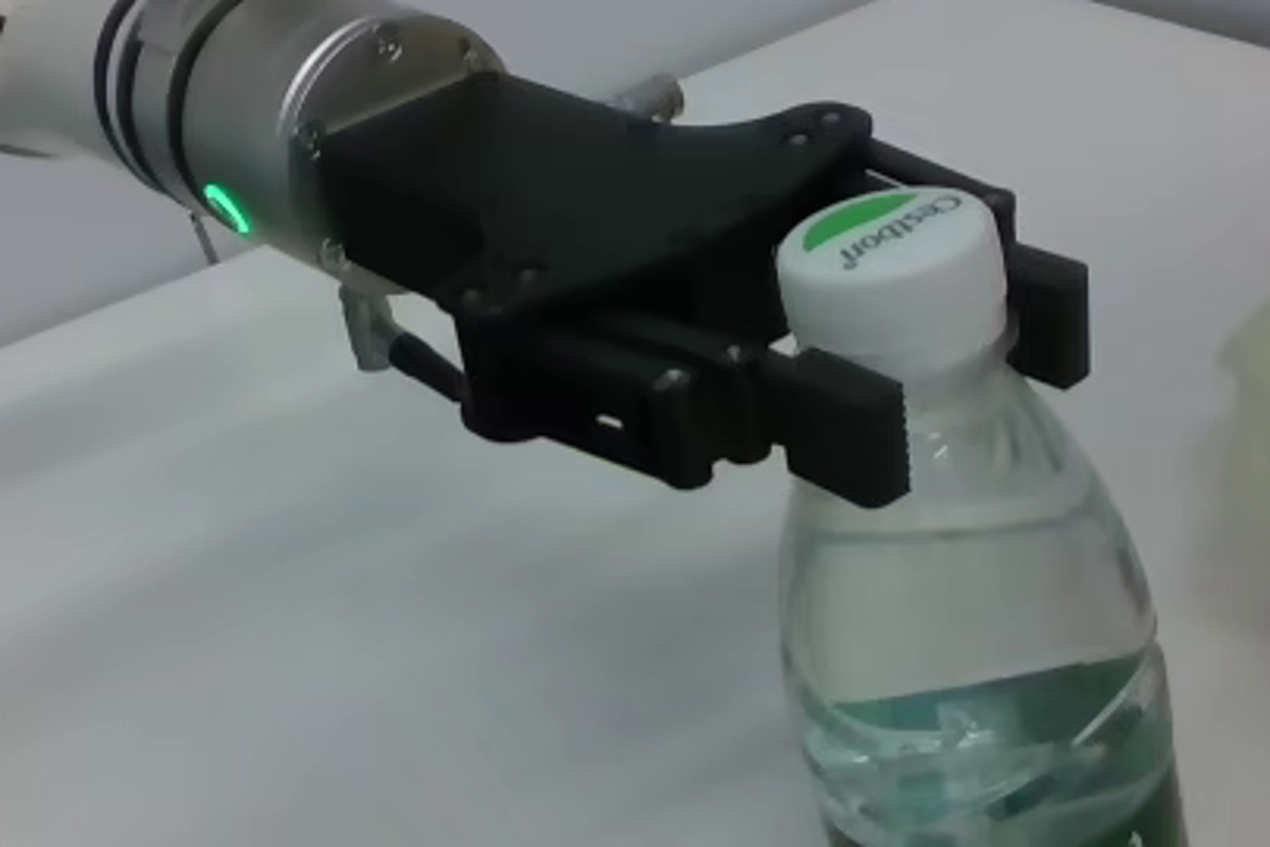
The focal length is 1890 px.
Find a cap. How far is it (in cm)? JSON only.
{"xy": [895, 287], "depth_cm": 27.1}
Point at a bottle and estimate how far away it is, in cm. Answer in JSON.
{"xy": [976, 682], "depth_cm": 28.9}
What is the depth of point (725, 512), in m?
0.572
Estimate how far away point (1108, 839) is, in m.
0.298
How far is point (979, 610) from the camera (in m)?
0.287
